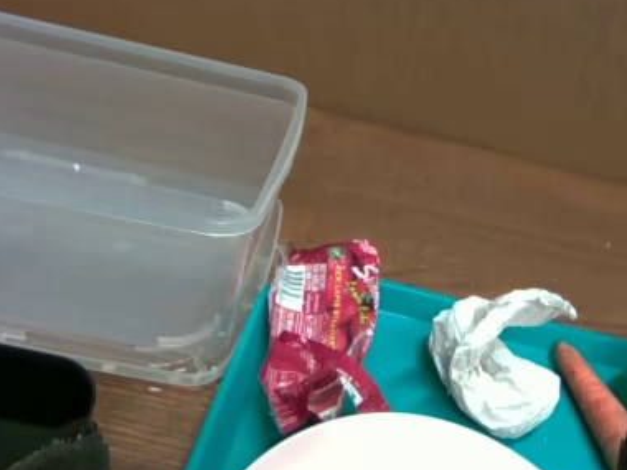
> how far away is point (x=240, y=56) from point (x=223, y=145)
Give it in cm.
24 cm
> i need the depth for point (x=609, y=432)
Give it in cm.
27 cm
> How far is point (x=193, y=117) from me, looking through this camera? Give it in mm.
395 mm
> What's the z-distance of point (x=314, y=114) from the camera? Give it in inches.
24 in
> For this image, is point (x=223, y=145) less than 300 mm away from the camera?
no
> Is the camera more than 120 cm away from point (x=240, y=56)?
no
